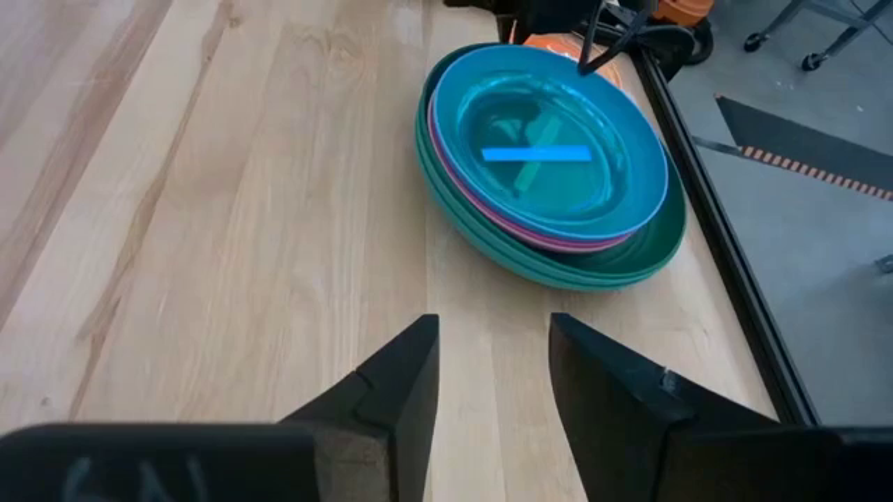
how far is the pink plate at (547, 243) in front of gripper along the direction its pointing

About 0.200 m

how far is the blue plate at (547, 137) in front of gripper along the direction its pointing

About 0.294 m

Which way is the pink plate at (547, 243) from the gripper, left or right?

Right

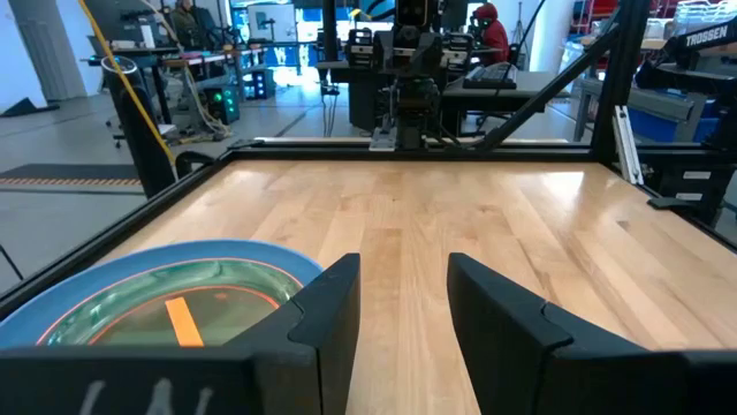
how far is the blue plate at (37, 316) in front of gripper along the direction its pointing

About 0.092 m

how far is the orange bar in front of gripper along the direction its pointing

About 0.118 m

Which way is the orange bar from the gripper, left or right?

Left

